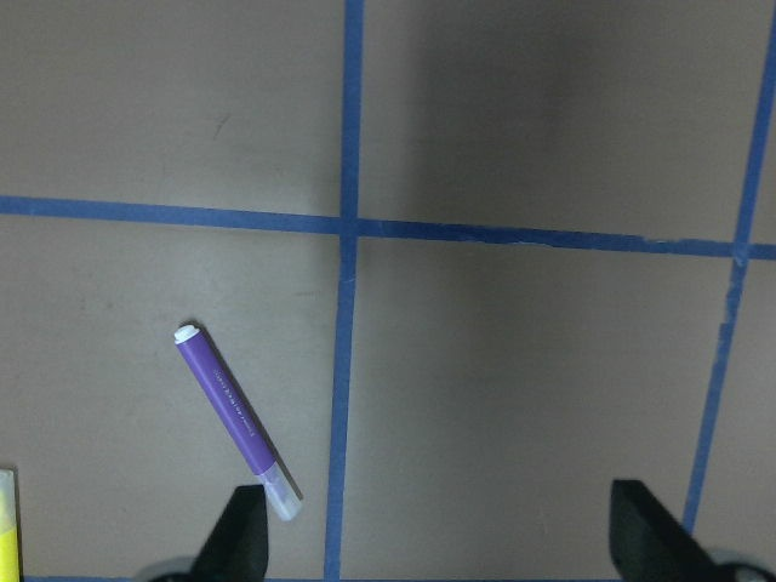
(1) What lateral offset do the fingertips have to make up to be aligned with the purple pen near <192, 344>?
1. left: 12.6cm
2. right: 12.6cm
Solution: 1.
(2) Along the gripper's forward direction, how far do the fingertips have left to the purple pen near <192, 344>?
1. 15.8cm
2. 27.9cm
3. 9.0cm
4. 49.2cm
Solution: 1.
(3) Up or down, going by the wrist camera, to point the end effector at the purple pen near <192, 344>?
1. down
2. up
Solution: 2.
